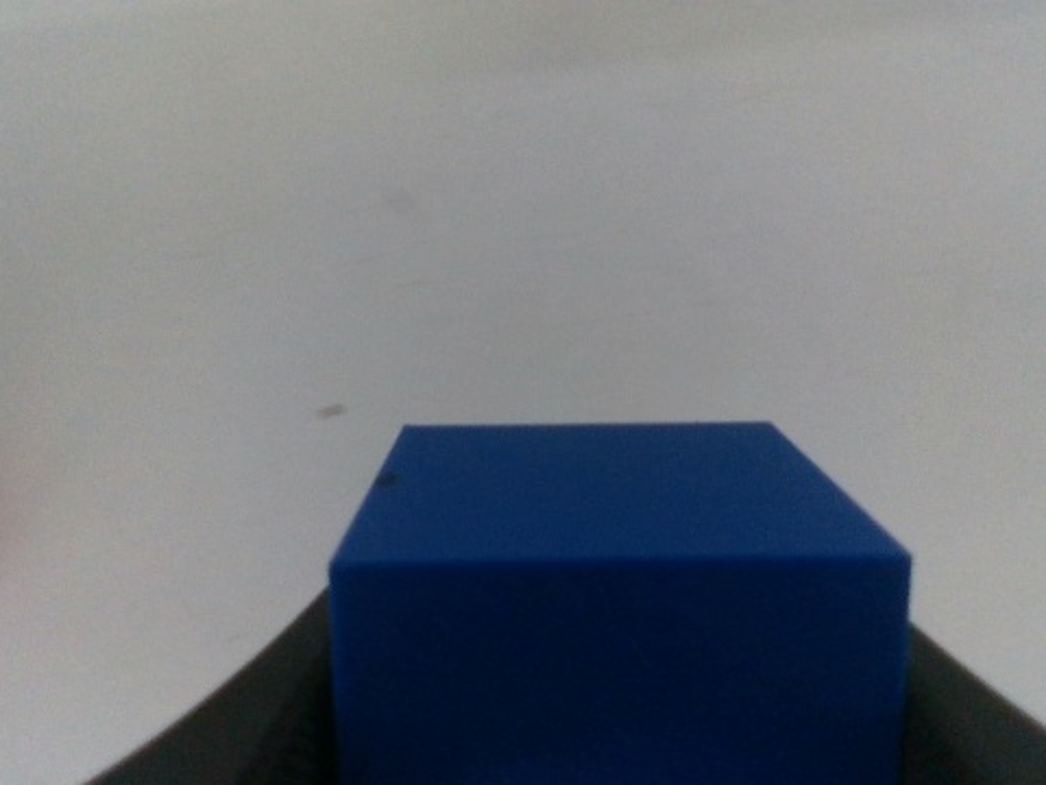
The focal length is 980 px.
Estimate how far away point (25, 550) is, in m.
0.265
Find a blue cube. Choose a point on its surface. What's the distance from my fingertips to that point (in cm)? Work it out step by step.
Where the fingertips would meet: at (590, 663), depth ≈ 11.9 cm
Blue cube: at (619, 587), depth ≈ 8.7 cm
Forward = object depth - fingertip depth = 8.7 - 11.9 = -3.2 cm
Right of the fingertips ≈ 0.1 cm
Down from the fingertips ≈ -1.5 cm
Straight-line distance = √(forward² + right² + down²) = √((-3.2)² + 0.1² + (-1.5)²) = 3.5 cm
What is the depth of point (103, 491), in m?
0.265
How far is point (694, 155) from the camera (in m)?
0.271
